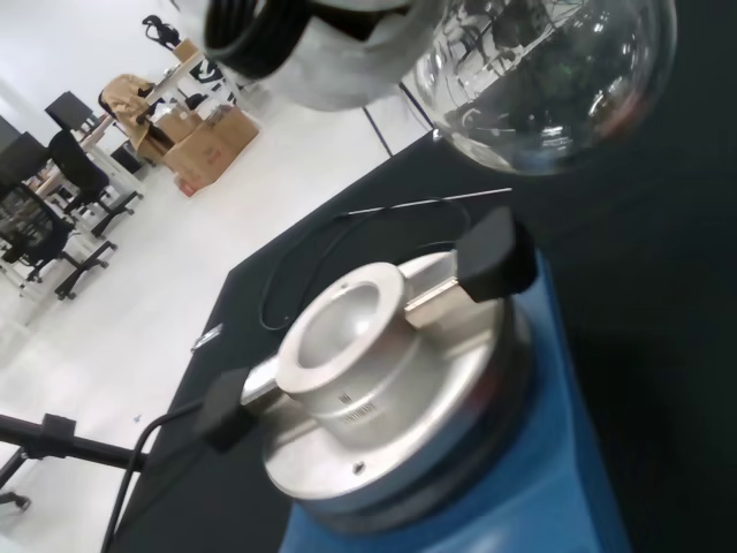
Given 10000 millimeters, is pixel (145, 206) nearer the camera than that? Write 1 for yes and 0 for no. 1
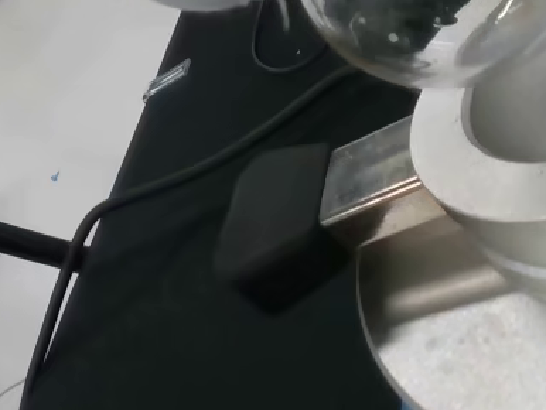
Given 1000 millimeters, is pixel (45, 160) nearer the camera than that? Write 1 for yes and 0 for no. 0
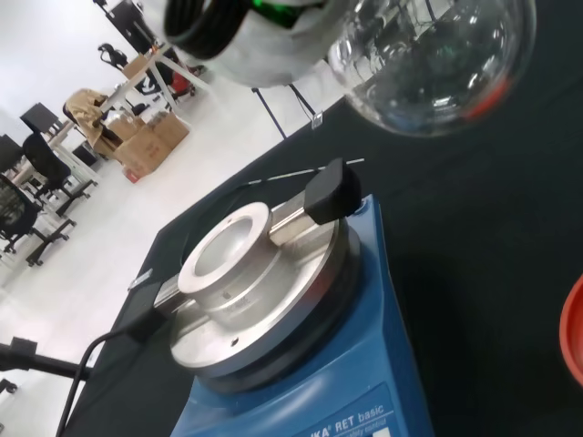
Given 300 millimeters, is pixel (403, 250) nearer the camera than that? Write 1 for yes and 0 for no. 0
